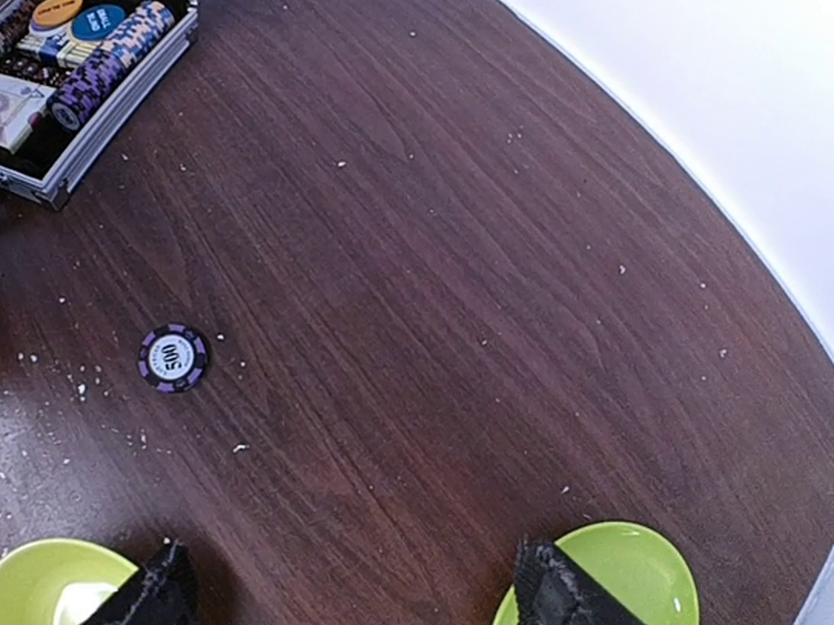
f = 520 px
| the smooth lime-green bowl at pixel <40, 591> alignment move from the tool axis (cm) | 16 to the left / 14 down |
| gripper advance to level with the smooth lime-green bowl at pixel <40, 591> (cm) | 7 |
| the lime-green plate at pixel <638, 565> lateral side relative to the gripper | right |
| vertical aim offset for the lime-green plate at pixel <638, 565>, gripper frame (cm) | 17 down |
